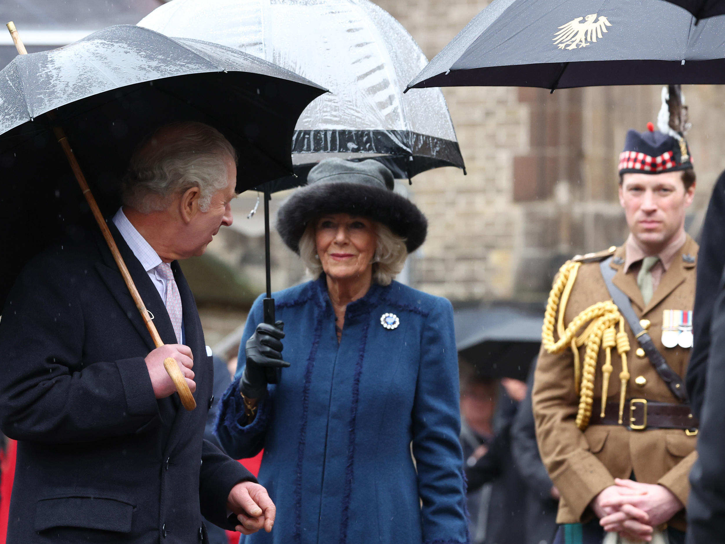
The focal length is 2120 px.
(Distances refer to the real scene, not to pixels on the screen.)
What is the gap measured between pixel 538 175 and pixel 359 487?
57.0ft

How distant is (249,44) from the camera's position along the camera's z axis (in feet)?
25.7

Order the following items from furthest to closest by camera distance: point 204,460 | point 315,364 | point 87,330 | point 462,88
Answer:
point 462,88 → point 315,364 → point 204,460 → point 87,330

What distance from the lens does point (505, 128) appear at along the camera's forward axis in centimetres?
2505

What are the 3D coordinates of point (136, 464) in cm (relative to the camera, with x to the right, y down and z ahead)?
(-62, 53, 581)

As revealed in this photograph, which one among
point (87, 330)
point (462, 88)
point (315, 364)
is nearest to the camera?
point (87, 330)

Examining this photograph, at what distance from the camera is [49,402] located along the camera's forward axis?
5.49 metres

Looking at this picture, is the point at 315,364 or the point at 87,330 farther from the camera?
the point at 315,364

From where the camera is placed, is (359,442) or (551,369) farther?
(551,369)

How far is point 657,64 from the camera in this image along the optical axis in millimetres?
8505

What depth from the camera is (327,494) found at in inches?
310

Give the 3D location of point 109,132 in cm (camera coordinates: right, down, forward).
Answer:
(-77, -42, 644)

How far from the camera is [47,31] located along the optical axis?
13.1m

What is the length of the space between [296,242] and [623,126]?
17591mm

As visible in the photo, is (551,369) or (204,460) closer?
(204,460)

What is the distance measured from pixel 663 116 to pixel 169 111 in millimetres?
3822

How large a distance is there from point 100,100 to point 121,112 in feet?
0.77

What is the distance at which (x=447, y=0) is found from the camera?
25.6 m

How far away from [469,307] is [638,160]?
15.4 metres

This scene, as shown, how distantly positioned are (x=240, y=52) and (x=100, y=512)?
65.3 inches

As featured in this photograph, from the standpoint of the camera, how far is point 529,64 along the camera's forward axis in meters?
8.53

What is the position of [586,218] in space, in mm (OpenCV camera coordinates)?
(2678, -637, 25356)

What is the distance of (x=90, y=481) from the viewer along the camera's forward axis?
5.67 m
